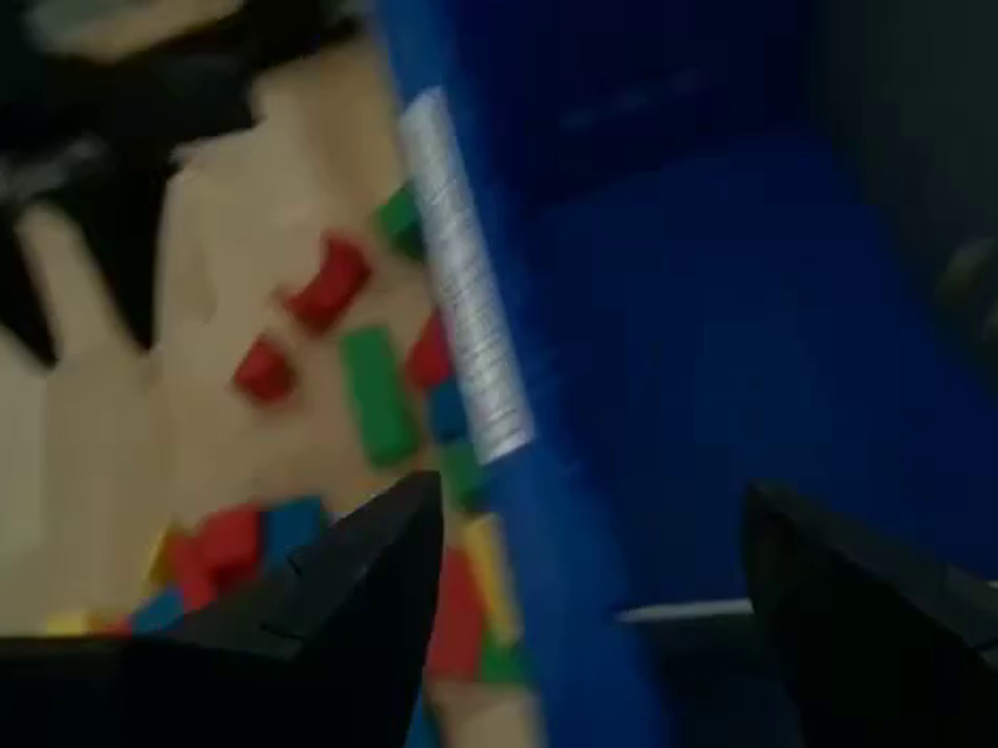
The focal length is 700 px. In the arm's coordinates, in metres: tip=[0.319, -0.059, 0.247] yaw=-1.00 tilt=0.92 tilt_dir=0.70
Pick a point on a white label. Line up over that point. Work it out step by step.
White label: at (461, 267)
Going straight down, the gripper lands at: (617, 597)
Gap right in the image ≈ -0.039 m
Gap up in the image ≈ 0.094 m
Image right, in the arm's axes = (cos(yaw), sin(yaw)) = (cos(-1.00), sin(-1.00)) = (0.540, -0.841)
Image up, in the arm's axes = (-sin(yaw), cos(yaw)) = (0.841, 0.540)
Move = gap right · image right + gap up · image up = -0.039 · (0.540, -0.841) + 0.094 · (0.841, 0.540) = (0.058, 0.084) m
Goal = tip + move = (0.319, -0.059) + (0.058, 0.084) = (0.377, 0.025) m
Distance to move = √(0.058² + 0.084²) = 0.102 m
Lined up before moving (within 0.02 m)? 0.102 ≥ 0.02, so no
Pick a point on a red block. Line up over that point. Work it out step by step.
Red block: at (461, 619)
Going straight down, the gripper lands at: (617, 597)
Gap right in the image ≈ -0.085 m
Gap up in the image ≈ 0.039 m (measured in the arm's xy plane; from this camera angle, the point appears below the landing spot)
Image right, in the arm's axes = (cos(yaw), sin(yaw)) = (cos(-1.00), sin(-1.00)) = (0.540, -0.841)
Image up, in the arm's axes = (-sin(yaw), cos(yaw)) = (0.841, 0.540)
Move = gap right · image right + gap up · image up = -0.085 · (0.540, -0.841) + 0.039 · (0.841, 0.540) = (-0.013, 0.093) m
Goal = tip + move = (0.319, -0.059) + (-0.013, 0.093) = (0.306, 0.034) m
Distance to move = √((-0.013)² + 0.093²) = 0.094 m
Lined up before moving (within 0.02 m)? 0.094 ≥ 0.02, so no
